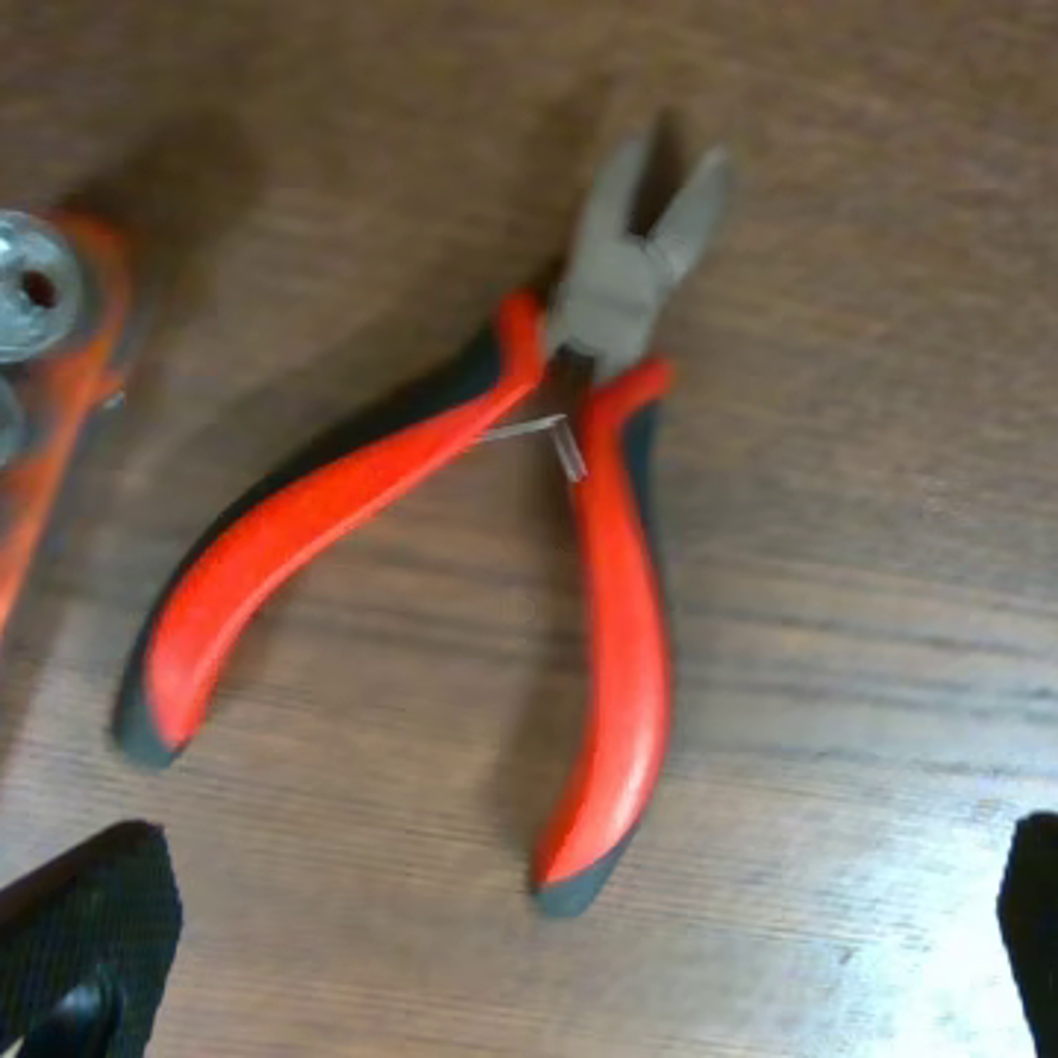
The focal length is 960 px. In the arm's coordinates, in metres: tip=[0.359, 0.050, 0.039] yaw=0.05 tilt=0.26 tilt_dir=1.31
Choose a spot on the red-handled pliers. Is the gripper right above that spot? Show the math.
Red-handled pliers: pixel (380, 454)
Spot straight below the gripper: (563, 686)
Error right in the picture ≈ -0.024 m
Error up in the picture ≈ 0.036 m
Picture right, in the arm's axes = (cos(yaw), sin(yaw)) = (cos(0.05), sin(0.05)) = (0.999, 0.050)
Picture up, in the arm's axes = (-sin(yaw), cos(yaw)) = (-0.050, 0.999)
Move = error right · picture right + error up · picture up = -0.024 · (0.999, 0.050) + 0.036 · (-0.050, 0.999) = (-0.026, 0.035) m
New position = tip + move = (0.359, 0.050) + (-0.026, 0.035) = (0.333, 0.085) m
Distance to move = √((-0.026)² + 0.035²) = 0.044 m
Lined up (within 0.02 m)? 0.044 ≥ 0.02, so no
